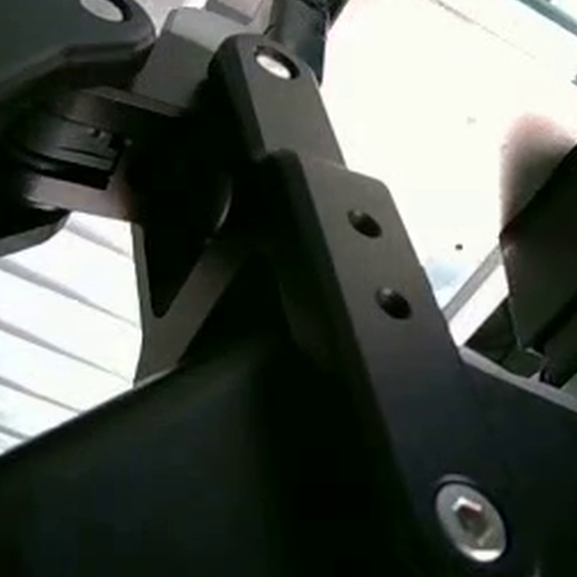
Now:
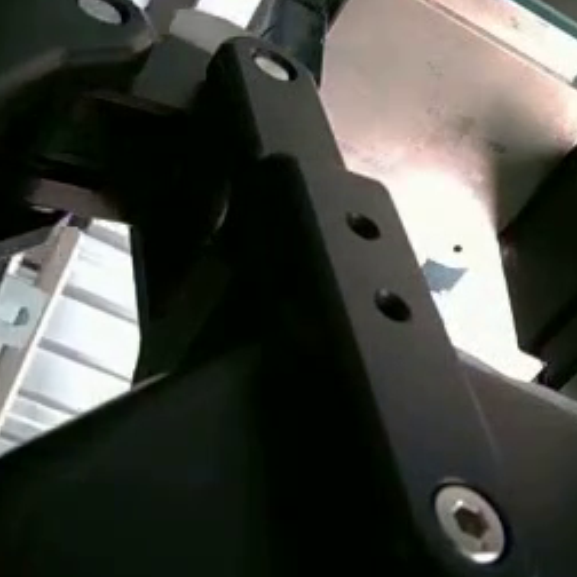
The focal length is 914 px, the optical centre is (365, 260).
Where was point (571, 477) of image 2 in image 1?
on the gripper
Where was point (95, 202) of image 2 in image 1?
on the gripper
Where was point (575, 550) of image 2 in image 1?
on the gripper
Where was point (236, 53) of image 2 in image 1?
on the gripper
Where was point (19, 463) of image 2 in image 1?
on the gripper
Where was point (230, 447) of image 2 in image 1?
on the gripper
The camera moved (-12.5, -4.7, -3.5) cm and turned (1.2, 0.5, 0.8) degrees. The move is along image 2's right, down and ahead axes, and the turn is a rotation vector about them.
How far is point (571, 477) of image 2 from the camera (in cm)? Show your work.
Match in image 1: it moves with the camera, so can't triangulate
Depth by eye ≈ 8.9 cm
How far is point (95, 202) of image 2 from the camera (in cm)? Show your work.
Match in image 1: it moves with the camera, so can't triangulate
Depth by eye ≈ 10.8 cm
